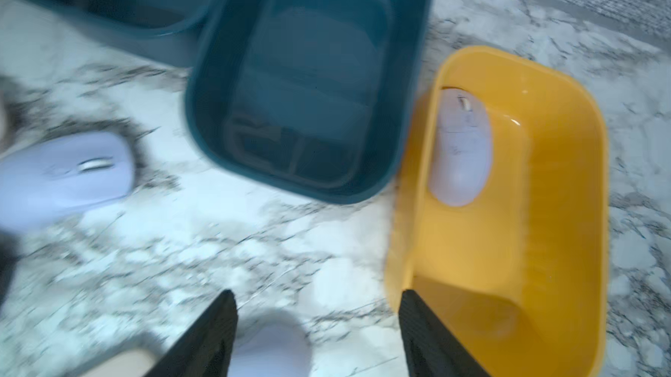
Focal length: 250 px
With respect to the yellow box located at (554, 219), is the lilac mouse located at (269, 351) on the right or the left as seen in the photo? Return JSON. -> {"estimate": "left"}
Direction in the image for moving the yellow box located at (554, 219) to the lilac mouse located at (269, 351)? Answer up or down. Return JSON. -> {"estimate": "down"}
